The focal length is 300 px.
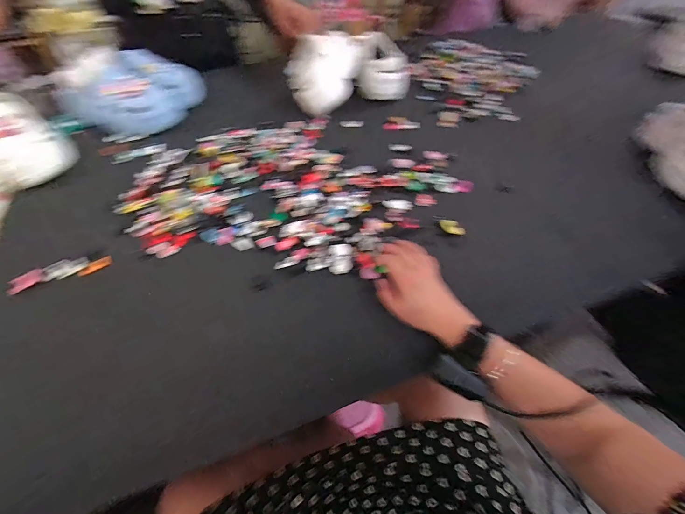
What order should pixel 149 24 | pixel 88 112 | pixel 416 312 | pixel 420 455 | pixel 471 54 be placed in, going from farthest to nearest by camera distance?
pixel 471 54, pixel 149 24, pixel 88 112, pixel 420 455, pixel 416 312

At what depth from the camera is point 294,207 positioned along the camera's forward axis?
551mm

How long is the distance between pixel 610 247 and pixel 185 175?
3.339ft

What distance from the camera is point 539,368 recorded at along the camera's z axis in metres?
0.383

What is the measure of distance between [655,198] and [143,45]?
1.274 meters

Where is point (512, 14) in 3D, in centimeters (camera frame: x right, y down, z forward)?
(56.6, -80.9, 100.5)

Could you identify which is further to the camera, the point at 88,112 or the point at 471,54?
the point at 471,54

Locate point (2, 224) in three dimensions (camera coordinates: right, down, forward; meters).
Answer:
(-0.640, -0.060, 0.567)

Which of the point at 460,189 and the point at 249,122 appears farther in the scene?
the point at 249,122

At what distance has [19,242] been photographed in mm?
546

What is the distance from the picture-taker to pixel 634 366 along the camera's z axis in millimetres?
783

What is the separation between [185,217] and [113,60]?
47.2 centimetres

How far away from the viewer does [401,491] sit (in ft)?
1.551

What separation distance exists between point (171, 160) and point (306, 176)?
0.955 ft

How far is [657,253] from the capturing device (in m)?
0.702

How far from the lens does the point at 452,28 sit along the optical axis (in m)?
1.186

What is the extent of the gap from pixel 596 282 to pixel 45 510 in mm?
1176

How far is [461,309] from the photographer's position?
1.404 ft

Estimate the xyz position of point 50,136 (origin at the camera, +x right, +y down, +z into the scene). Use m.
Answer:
(-0.582, -0.241, 0.601)

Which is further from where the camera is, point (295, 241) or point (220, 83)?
point (220, 83)

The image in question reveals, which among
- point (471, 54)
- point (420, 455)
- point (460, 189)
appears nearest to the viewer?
point (420, 455)

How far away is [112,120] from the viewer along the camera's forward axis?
64.8cm

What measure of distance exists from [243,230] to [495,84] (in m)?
0.793
